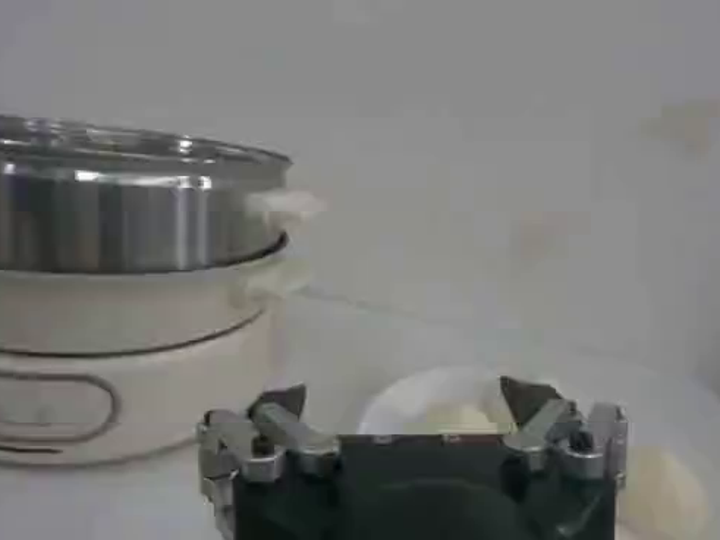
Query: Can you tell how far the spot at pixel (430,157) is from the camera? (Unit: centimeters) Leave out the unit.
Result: 66.4
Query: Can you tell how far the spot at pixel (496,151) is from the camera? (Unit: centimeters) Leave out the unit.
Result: 64.4
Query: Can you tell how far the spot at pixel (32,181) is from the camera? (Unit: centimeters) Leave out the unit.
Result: 28.2
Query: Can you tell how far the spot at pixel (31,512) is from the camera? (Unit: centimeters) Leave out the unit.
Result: 32.4
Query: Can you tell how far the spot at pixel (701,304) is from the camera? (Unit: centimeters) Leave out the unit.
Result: 64.0
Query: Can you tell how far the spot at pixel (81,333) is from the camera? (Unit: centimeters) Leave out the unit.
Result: 31.6
